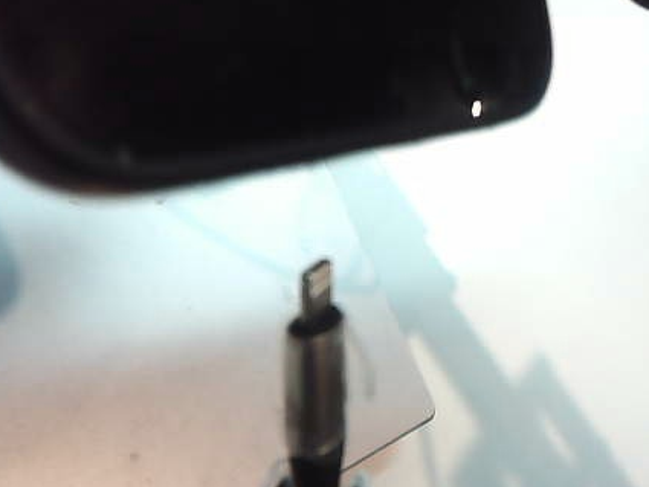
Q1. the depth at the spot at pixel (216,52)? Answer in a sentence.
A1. The range from the camera to the spot at pixel (216,52) is 6.2 cm.

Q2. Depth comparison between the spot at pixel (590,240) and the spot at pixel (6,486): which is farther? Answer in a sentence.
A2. Of the spot at pixel (590,240) and the spot at pixel (6,486), the more remote from the camera is the spot at pixel (590,240).

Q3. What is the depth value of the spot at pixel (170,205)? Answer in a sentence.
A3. From where the picture was taken, the spot at pixel (170,205) is about 24.9 cm away.

